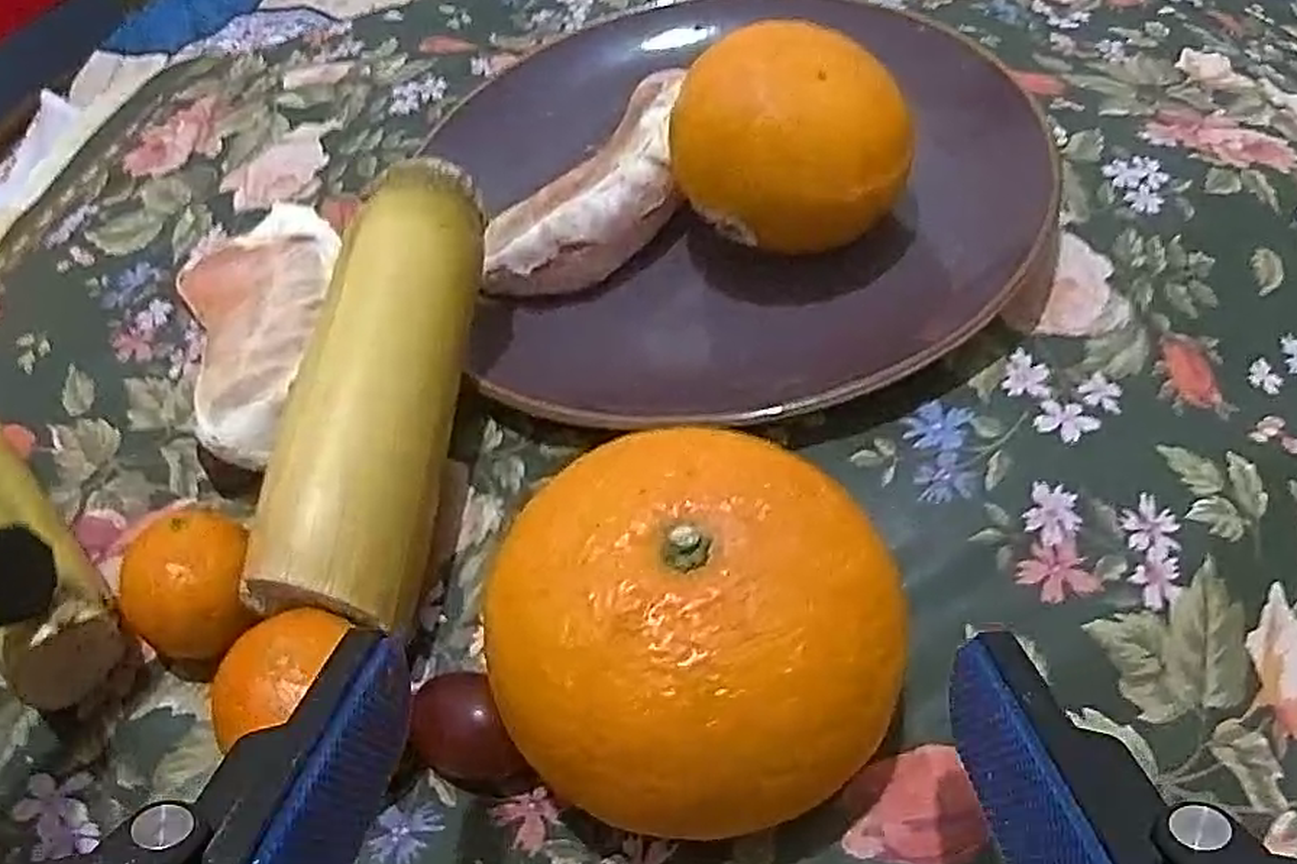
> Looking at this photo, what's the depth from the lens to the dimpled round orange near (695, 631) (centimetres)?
11.5 centimetres
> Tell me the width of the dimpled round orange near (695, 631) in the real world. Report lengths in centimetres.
6.3 centimetres
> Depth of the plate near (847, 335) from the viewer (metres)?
0.212 metres
